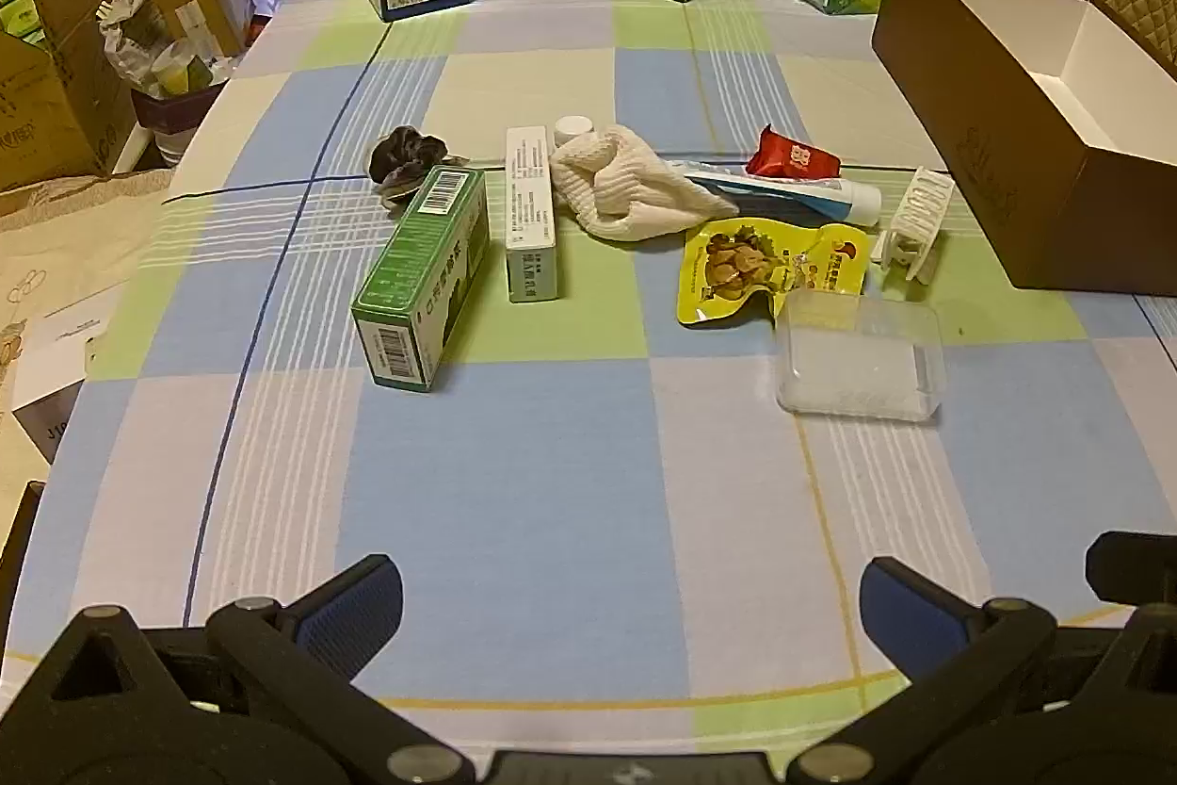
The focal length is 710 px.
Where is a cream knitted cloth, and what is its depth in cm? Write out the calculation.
Pixel: (610, 174)
Opposite edges: (605, 239), (662, 160)
Size in the image = √((662 - 605)² + (239 - 160)²) = 97 px
Physical size ≈ 5.8 cm
Distance = focal length · physical size / size in the image = 710 · 5.8 / 97 = 42.5 cm
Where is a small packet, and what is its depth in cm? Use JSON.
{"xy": [746, 255], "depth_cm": 39.6}
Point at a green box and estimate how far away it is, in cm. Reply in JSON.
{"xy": [411, 298], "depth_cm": 30.7}
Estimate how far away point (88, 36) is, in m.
0.811
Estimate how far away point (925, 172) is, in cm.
41.2
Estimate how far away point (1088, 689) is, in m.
0.063
